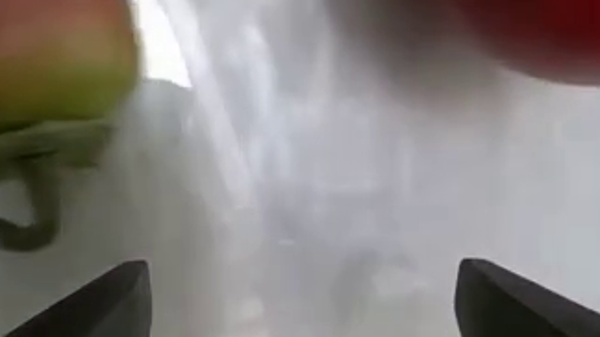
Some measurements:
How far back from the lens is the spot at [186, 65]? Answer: 117 mm.
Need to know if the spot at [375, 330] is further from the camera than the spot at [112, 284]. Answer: Yes.
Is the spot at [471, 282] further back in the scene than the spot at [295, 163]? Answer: No.
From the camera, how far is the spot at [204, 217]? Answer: 118 mm.
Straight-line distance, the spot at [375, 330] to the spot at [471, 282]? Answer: 35 mm.
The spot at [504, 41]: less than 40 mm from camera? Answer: No.
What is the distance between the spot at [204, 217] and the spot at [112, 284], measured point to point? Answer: 30 mm.
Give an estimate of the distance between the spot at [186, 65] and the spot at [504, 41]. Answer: 57 mm.
